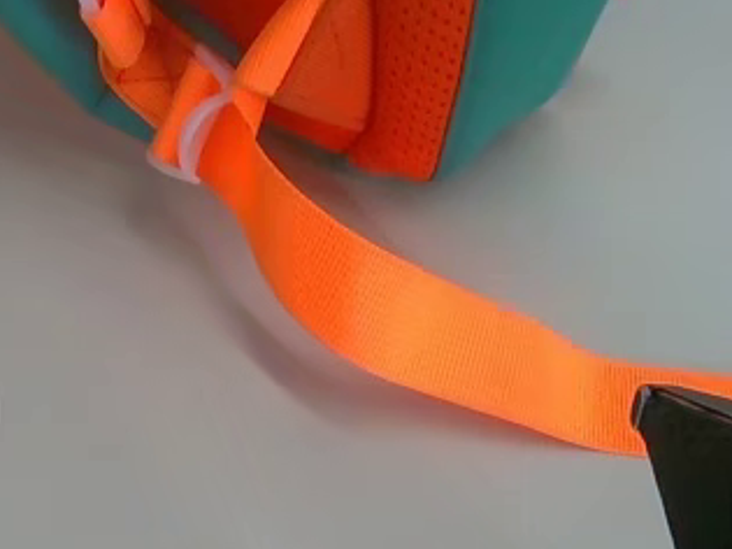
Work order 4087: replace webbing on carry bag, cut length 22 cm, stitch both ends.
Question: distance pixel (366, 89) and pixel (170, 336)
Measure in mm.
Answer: Pixel (366, 89) and pixel (170, 336) sit about 72 millimeters from each other.

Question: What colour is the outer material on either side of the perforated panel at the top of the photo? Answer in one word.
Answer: Teal

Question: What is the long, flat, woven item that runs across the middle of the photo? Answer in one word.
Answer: Strap

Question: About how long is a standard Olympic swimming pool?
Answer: A standard Olympic swimming pool is 50 metres long.

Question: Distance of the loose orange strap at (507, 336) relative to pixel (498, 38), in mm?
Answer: From pixel (498, 38) to the loose orange strap at (507, 336) it is 61 millimeters.

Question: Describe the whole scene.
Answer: A teal and orange fabric item, possibly a bag, sits at the top of the photo on a plain grey surface. A bright orange woven strap runs from a pale plastic buckle or ring down to the right. A dark gripper finger is visible at the lower right, next to the strap.

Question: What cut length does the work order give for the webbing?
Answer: The work order gives a cut length of 22 cm.

